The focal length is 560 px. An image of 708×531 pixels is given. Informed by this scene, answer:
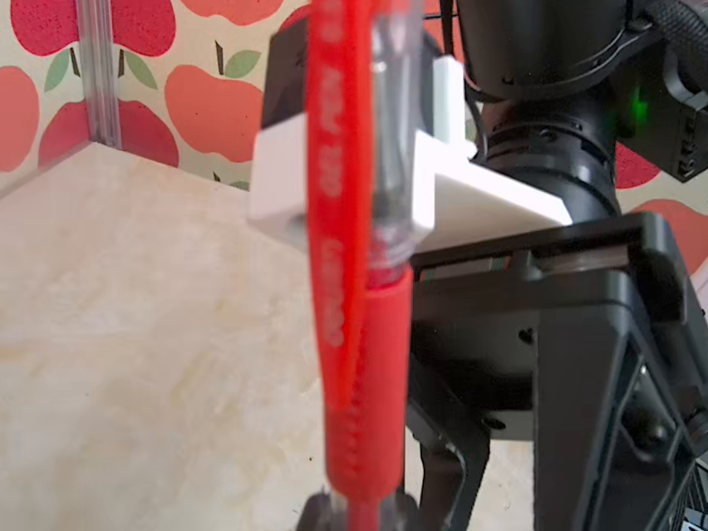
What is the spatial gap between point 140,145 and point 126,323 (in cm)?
41.5

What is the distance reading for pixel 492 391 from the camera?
185 millimetres

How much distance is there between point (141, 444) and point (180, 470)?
0.136ft

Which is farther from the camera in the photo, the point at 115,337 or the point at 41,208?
the point at 41,208

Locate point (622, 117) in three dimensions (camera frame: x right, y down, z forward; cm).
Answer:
(11.1, -5.8, 22.4)

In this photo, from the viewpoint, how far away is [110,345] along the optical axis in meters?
0.56

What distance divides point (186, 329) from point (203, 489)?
168 millimetres

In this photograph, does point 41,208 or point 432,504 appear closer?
point 432,504

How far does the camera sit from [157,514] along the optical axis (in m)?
0.45

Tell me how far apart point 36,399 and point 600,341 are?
0.51m

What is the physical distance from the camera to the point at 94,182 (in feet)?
2.48

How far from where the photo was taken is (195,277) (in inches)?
25.50

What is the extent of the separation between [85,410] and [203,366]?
0.11 m

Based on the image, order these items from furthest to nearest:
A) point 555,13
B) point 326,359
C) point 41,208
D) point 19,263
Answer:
point 41,208 > point 19,263 > point 555,13 > point 326,359

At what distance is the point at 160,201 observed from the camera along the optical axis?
2.455ft

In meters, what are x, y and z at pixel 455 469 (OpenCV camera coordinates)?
(0.033, 0.061, 0.189)

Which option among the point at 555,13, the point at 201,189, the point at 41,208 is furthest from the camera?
the point at 201,189

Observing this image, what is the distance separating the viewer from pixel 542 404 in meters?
0.13

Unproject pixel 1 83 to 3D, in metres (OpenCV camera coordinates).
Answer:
(-0.451, -0.219, 0.696)

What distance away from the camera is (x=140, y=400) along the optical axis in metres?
0.52

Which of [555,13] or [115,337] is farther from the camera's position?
[115,337]

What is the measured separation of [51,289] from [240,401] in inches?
9.61

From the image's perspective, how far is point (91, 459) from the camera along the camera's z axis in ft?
1.55
